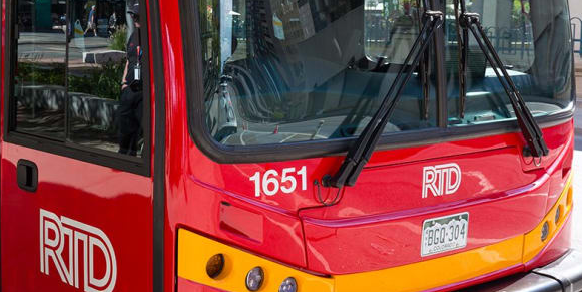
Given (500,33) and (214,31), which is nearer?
(214,31)

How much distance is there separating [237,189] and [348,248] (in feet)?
1.67

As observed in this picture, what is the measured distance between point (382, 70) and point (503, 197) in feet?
2.76

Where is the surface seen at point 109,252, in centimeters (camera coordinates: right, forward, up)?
(-68, 354, -40)

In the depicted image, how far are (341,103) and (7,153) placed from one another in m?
1.50

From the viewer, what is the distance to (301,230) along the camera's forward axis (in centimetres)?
340

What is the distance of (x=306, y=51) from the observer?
3.56 meters

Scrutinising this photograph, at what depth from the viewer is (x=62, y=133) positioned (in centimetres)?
375

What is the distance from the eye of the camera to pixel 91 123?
142 inches

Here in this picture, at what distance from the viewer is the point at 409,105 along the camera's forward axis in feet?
12.3

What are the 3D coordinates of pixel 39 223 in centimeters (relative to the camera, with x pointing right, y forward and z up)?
(-104, 389, -32)

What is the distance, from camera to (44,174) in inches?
151

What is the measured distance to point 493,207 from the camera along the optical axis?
4053 millimetres

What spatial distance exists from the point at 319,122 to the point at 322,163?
159 millimetres

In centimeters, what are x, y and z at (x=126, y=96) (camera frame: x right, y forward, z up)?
(-60, 344, 18)

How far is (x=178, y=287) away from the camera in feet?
10.8

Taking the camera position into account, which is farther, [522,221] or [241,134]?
[522,221]

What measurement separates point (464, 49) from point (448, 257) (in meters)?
0.85

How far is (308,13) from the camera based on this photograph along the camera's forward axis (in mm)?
3576

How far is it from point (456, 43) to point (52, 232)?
182 centimetres

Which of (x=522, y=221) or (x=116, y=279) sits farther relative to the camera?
(x=522, y=221)
